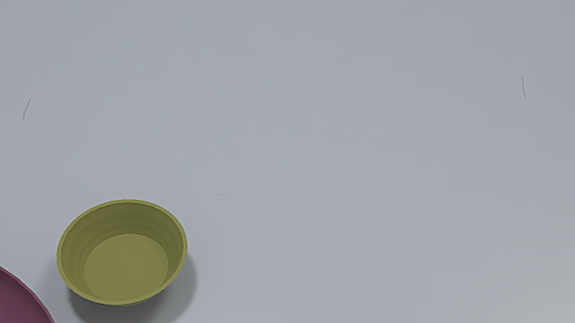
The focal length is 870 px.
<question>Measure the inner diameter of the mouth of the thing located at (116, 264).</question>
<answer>71mm</answer>
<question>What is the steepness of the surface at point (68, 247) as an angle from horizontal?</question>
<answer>61°</answer>
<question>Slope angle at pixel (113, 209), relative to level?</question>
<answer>60°</answer>
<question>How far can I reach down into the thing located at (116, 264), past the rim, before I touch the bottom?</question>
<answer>18mm</answer>
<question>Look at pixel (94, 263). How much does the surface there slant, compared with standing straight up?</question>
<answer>90°</answer>
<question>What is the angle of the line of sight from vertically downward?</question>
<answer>42°</answer>
